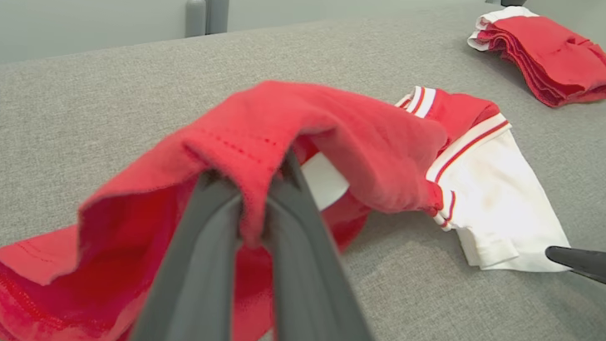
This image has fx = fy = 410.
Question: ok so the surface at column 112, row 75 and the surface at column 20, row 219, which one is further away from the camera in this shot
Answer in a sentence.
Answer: It's the surface at column 112, row 75.

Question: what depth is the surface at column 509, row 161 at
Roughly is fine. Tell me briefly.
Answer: Roughly 37 cm.

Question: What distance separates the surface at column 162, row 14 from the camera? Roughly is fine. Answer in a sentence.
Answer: I'd estimate 68 cm.

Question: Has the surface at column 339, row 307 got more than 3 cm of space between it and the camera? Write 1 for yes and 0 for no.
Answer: 1

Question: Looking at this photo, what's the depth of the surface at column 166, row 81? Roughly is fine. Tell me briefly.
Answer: 37 cm or so.

